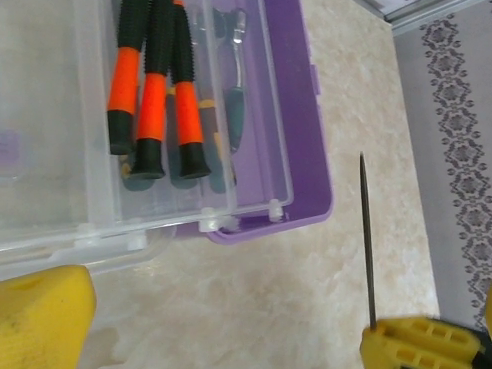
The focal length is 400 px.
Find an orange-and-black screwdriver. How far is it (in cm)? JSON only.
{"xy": [135, 3], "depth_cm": 18.7}
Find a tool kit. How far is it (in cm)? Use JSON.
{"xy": [141, 115], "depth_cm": 17.9}
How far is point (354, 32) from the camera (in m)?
0.64
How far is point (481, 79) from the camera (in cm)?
71.6
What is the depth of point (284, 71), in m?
0.40
